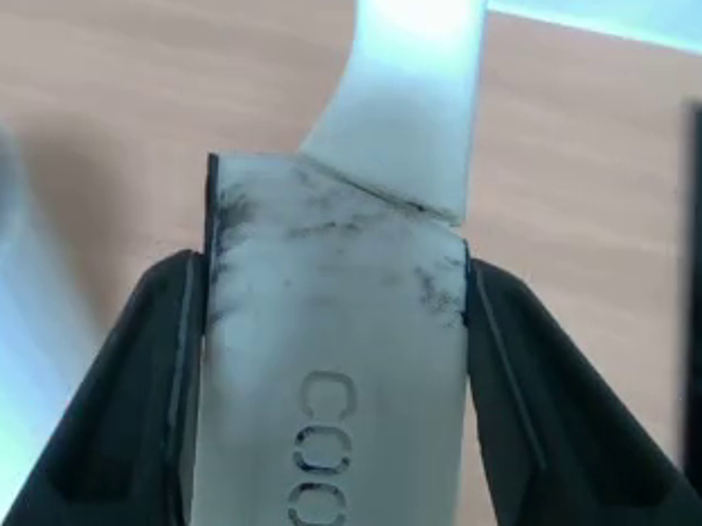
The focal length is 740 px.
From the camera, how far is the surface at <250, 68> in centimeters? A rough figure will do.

62cm or so.

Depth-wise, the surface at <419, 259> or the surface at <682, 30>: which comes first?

The surface at <419, 259>, I think.

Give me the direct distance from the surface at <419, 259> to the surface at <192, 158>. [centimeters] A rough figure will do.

Straight line: 46cm.

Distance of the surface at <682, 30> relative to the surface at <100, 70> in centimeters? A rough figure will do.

approx 47cm

